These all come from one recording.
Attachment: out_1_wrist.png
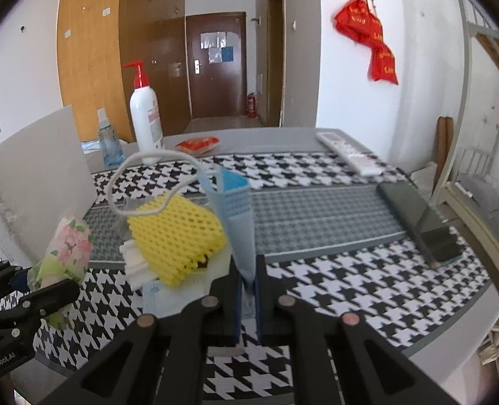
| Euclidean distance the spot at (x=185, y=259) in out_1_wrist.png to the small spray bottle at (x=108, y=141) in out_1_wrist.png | 353 mm |
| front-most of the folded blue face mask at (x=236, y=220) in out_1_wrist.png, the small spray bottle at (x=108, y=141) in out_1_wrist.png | The folded blue face mask |
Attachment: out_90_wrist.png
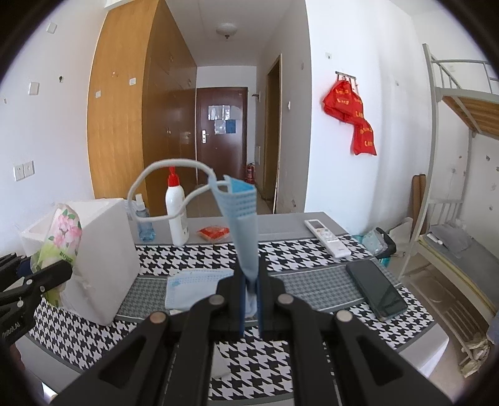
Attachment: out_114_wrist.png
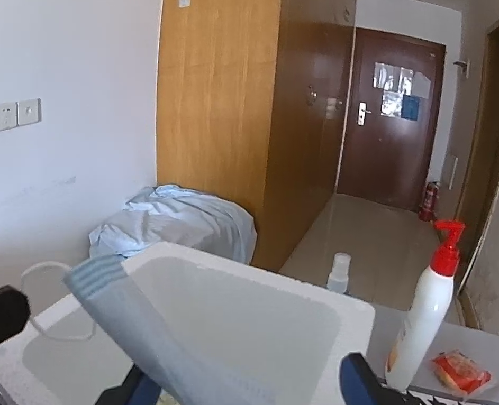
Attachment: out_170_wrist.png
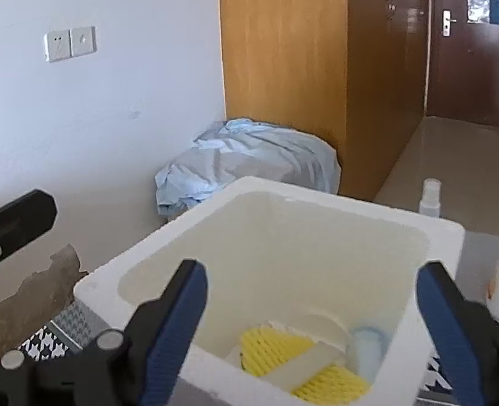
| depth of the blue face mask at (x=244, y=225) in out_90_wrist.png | 84 mm |
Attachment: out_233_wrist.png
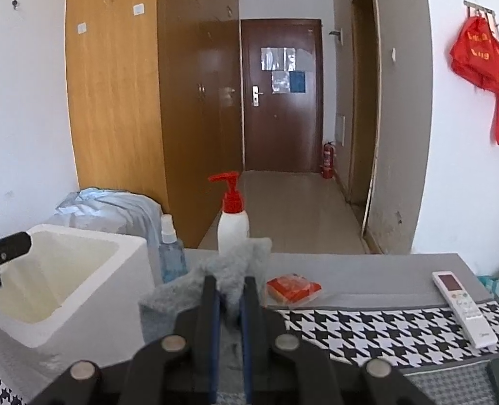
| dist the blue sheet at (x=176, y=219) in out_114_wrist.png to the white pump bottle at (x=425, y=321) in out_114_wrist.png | 1144 mm |
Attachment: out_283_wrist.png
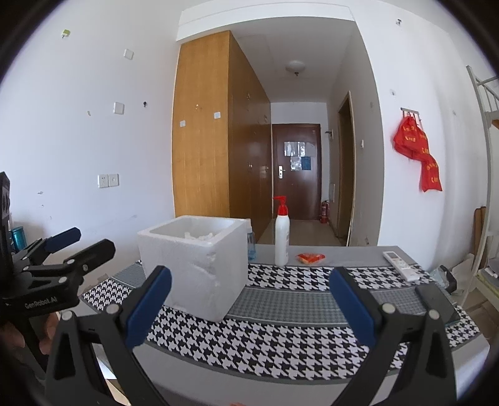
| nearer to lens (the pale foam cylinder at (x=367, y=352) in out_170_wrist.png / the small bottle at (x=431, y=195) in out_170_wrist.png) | The pale foam cylinder |
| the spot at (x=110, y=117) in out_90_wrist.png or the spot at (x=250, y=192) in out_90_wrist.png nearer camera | The spot at (x=250, y=192) in out_90_wrist.png |
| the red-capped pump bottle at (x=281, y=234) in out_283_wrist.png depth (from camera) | 517 mm |
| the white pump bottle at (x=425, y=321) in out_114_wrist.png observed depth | 271 mm |
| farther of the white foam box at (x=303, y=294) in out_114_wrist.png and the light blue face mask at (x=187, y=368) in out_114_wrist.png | The white foam box |
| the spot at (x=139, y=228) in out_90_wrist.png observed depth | 452 mm |
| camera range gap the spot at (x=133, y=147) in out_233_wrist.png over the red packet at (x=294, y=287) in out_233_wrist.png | 1015 mm |
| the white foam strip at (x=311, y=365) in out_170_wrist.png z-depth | 244 mm |
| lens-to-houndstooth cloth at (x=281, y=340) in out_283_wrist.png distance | 265 mm |
